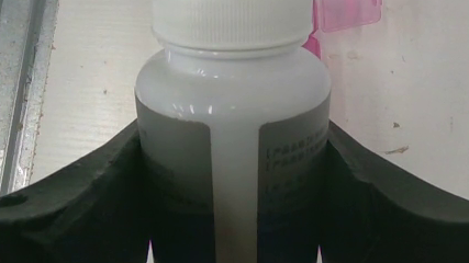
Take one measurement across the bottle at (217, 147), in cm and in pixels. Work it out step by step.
Physical size ≈ 4.6 cm
Edge pixels: (142, 147), (324, 147)
Size in pixels = 324 - 142 = 182 px
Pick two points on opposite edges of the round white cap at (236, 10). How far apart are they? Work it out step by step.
Physical size ≈ 3.6 cm
Edge pixels: (153, 10), (311, 10)
Size in pixels = 311 - 153 = 158 px
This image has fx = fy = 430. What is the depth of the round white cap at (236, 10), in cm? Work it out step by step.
Depth = focal length · physical size / size in pixels = 430 · 3.6 / 158 = 9.8 cm
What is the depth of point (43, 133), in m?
0.27
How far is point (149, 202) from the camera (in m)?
0.11
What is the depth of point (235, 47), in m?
0.09
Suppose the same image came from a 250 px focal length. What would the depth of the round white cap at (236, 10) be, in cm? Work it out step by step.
Depth = focal length · physical size / size in pixels = 250 · 3.6 / 158 = 5.7 cm
